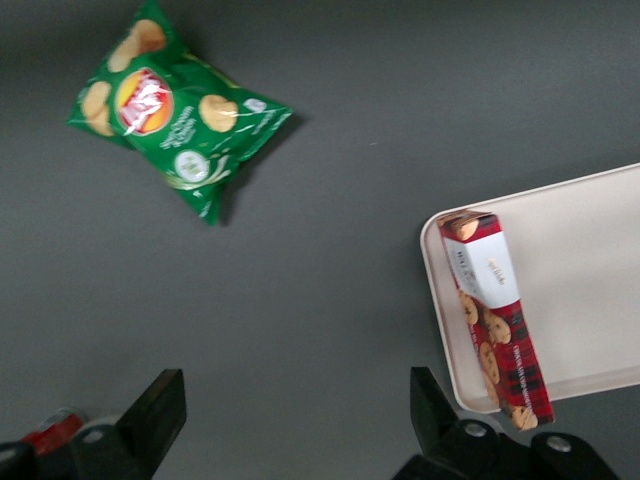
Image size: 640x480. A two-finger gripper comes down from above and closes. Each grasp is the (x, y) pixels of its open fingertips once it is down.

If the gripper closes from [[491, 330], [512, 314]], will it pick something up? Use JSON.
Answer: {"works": false, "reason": "too_narrow"}

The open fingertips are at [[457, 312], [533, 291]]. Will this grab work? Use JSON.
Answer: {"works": true}

